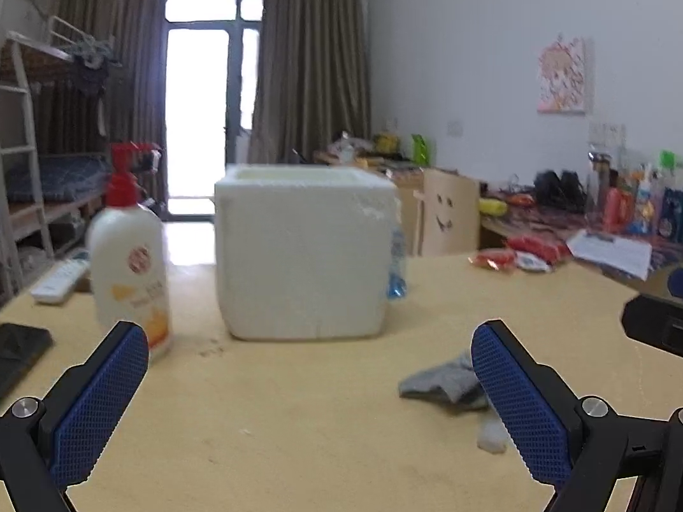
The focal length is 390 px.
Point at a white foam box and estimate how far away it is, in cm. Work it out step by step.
Pixel: (304, 238)
Endpoints: (217, 252), (390, 254)
Size in pixels = √((390 − 217)² + (254 − 252)²) = 173 px
True size ≈ 16.6 cm
Distance from the camera = focal length × true size ÷ size in pixels = 390 × 16.6 ÷ 173 = 37.4 cm
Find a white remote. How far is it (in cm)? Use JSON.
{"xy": [52, 290], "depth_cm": 41.1}
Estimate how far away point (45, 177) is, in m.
2.709
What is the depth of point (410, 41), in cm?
274.5
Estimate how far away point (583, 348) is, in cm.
34.1
